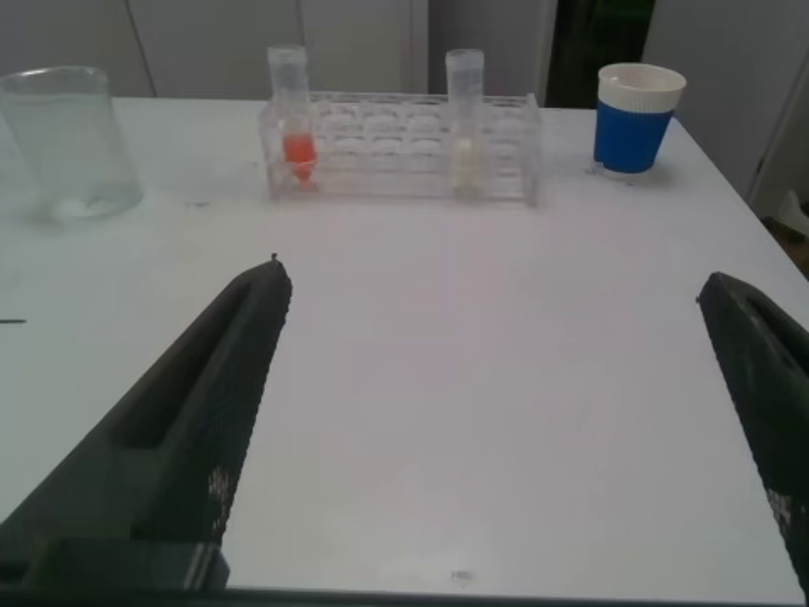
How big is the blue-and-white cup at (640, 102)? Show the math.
Real size ≈ 9.9 cm
Opposite edges: (636, 172), (643, 64)
Size in the image = sqrt((643 - 636)^2 + (172 - 64)^2) = 108 px
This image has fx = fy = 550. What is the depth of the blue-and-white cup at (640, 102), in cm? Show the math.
Depth = focal length * real size / size in the image = 550 * 9.9 / 108 = 50.4 cm
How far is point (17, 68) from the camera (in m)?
1.27
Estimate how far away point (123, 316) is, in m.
0.37
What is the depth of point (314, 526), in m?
0.26
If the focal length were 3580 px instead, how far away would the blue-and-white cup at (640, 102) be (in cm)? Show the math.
Depth = focal length * real size / size in the image = 3580 * 9.9 / 108 = 328.2 cm
